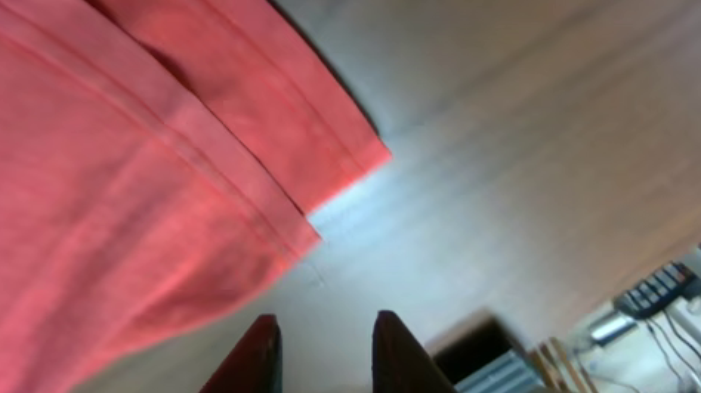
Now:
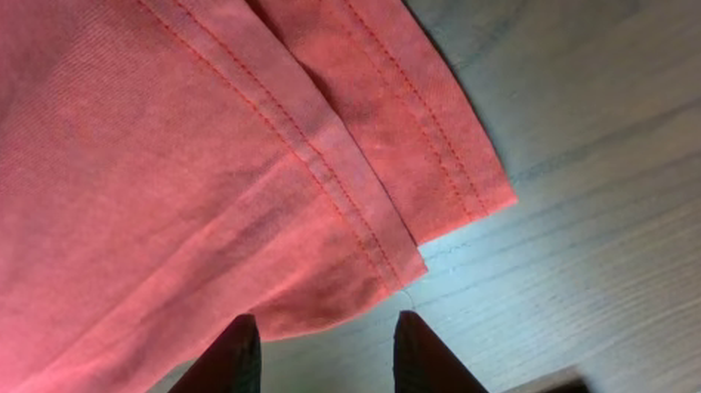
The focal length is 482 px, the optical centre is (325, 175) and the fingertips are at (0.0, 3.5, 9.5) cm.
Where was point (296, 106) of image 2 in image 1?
[146, 90]
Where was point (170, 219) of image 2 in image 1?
[34, 227]
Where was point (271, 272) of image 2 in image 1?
[159, 265]
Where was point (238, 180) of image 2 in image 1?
[101, 175]
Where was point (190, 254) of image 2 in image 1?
[64, 261]
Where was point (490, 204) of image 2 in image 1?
[367, 165]
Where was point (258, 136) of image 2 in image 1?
[111, 126]
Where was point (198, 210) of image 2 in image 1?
[64, 212]
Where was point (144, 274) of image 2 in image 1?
[17, 290]
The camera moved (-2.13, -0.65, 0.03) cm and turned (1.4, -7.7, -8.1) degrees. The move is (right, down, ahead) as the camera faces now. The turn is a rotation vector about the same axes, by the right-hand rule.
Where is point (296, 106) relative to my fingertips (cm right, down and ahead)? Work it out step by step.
In image 1: (146, 90)
Lens distortion: small
With the camera's turn undone = (146, 90) rotated by (-1.4, 7.7, 8.1) degrees = (229, 86)
Disparity in x = 229 - 296 = -67 px
Pixels from centre = 229 - 325 = -96 px
Depth = (focal length × move right - pixels from centre × move ahead) / disparity = (482 × (-2.13) - (-96) × 0.03) / (-67) = (-1026.66 - (-2.88)) / (-67) = -1023.78 / (-67) = 15.3 cm
Right of the camera = (x - centre x) × depth / focal length = (296 - 325) × 15.3 / 482 = -0.9 cm
Down from the camera = (y - centre y) × depth / focal length = (106 - 175) × 15.3 / 482 = -2.2 cm
From the fingertips = (right, down, depth) - fingertips = (-0.9, -2.2, 15.3) - (0.0, 3.5, 9.5) = (-0.9, -5.7, 5.8) cm
Between the fingers? no
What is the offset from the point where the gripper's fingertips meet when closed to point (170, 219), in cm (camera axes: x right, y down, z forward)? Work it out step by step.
In image 1: (34, 227)
Lens distortion: small
With the camera's turn undone = (34, 227) rotated by (-1.4, 7.7, 8.1) degrees = (111, 201)
Disparity in x = 111 - 170 = -59 px
Pixels from centre = 111 - 325 = -214 px
Depth = (focal length × move right - pixels from centre × move ahead) / disparity = (482 × (-2.13) - (-214) × 0.03) / (-59) = (-1026.66 - (-6.42)) / (-59) = -1020.24 / (-59) = 17.3 cm
Right of the camera = (x - centre x) × depth / focal length = (170 - 325) × 17.3 / 482 = -5.6 cm
Down from the camera = (y - centre y) × depth / focal length = (219 - 175) × 17.3 / 482 = 1.6 cm
From the fingertips = (right, down, depth) - fingertips = (-5.6, 1.6, 17.3) - (0.0, 3.5, 9.5) = (-5.6, -1.9, 7.8) cm
Between the fingers? no
